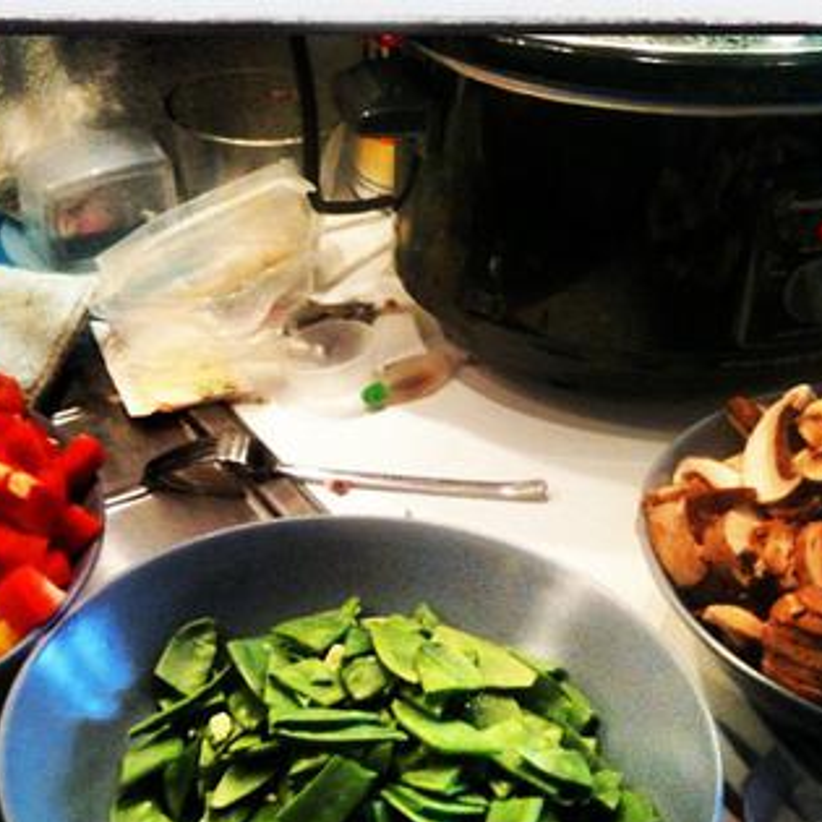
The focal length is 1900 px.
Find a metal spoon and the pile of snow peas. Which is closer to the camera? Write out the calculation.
Metal spoon: at (259, 463), depth ≈ 91.3 cm
Pile of snow peas: at (371, 807), depth ≈ 67.2 cm
Comparison: 67.2 < 91.3
Closer: pile of snow peas
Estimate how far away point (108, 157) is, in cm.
104.4
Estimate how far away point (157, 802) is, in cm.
71.1
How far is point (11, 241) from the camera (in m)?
1.072
